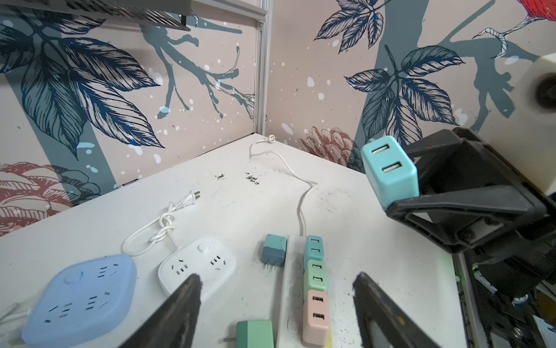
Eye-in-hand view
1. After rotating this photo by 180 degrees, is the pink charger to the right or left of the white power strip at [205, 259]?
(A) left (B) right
A
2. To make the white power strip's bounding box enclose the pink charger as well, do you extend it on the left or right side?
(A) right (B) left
A
